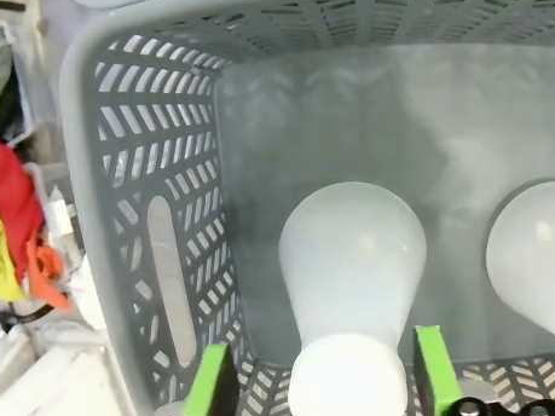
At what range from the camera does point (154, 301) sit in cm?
17.7

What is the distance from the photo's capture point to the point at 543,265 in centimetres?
18.7

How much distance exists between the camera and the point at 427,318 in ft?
0.860

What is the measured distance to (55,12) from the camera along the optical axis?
1173 mm

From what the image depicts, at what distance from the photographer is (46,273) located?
1.141m

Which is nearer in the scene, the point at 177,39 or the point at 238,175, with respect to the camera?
the point at 177,39

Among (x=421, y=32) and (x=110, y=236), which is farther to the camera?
(x=421, y=32)

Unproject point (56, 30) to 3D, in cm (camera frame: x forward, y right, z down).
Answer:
(118.9, -69.5, -56.7)

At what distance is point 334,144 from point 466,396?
0.559 ft

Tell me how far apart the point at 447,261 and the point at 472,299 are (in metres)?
0.032

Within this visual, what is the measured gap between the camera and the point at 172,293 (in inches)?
7.62

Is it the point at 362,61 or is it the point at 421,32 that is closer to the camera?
the point at 421,32

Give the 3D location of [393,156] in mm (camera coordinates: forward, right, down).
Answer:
(240, 65, -29)

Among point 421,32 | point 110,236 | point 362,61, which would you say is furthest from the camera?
point 362,61

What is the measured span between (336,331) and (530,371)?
19.2 cm

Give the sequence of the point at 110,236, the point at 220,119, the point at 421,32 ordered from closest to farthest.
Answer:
the point at 110,236
the point at 421,32
the point at 220,119

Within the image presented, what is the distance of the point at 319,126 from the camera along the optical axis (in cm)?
24.4

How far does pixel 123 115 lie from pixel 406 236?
5.80 inches

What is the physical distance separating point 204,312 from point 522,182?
19.5 centimetres

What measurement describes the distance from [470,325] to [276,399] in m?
0.133

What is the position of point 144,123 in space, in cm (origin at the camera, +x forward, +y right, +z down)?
(17.6, -5.5, -3.5)

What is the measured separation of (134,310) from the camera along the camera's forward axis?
0.538 feet

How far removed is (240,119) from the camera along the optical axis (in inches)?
9.86
